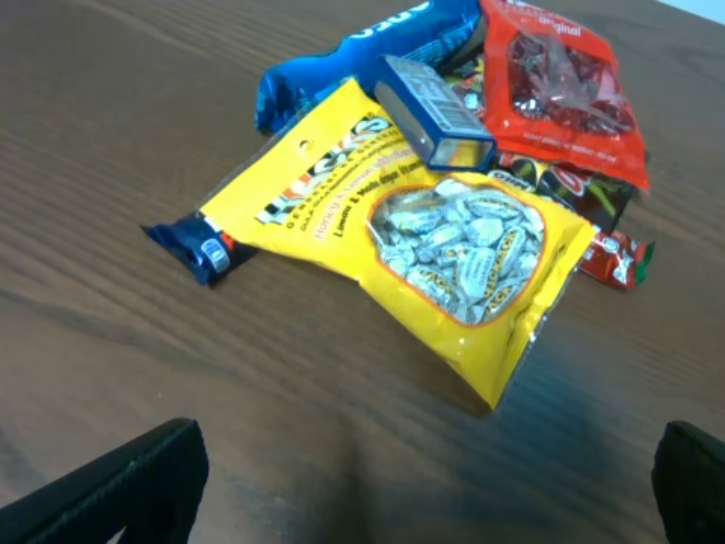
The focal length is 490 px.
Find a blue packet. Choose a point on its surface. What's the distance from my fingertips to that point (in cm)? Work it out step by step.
Where the fingertips would meet: pixel (421, 446), depth ≈ 9.5 cm
Blue packet: pixel (425, 32), depth ≈ 30.4 cm
Forward = object depth − fingertip depth = 30.4 − 9.5 = 20.9 cm
Right of the fingertips ≈ 0.0 cm
Down from the fingertips ≈ -18.3 cm
Distance = √(forward² + right² + down²) = √(20.9² + 0.0² + (-18.3)²) = 27.8 cm
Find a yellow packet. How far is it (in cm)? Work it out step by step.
Location: (458, 248)
Edge pixels: (276, 144), (543, 316)
Size in pixels = √((543 − 276)² + (316 − 144)²) = 318 px
Actual size ≈ 15.4 cm
Depth = focal length × actual size / size in pixels = 490 × 15.4 / 318 = 23.7 cm
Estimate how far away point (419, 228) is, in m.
0.227
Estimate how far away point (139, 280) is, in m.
0.222
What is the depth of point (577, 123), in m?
0.281
